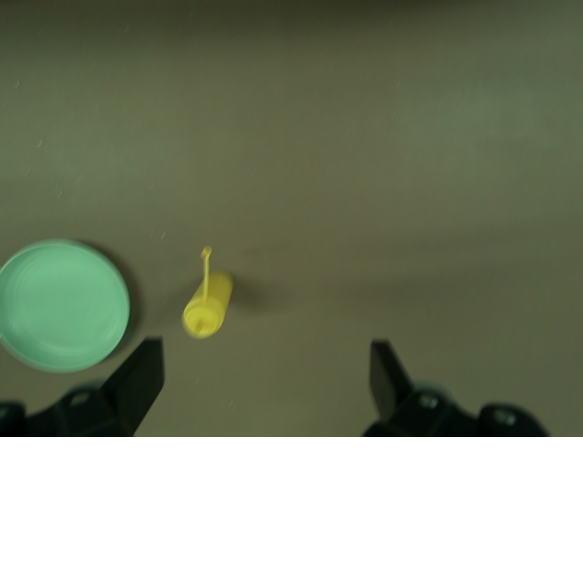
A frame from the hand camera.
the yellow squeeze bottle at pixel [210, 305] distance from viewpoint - 0.41m
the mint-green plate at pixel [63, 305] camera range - 0.54m
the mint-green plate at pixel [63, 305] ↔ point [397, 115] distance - 0.59m
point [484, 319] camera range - 0.58m
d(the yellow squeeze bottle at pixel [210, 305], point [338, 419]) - 0.34m
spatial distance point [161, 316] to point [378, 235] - 0.36m
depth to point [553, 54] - 0.55m
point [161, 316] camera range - 0.55m
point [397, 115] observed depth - 0.54m
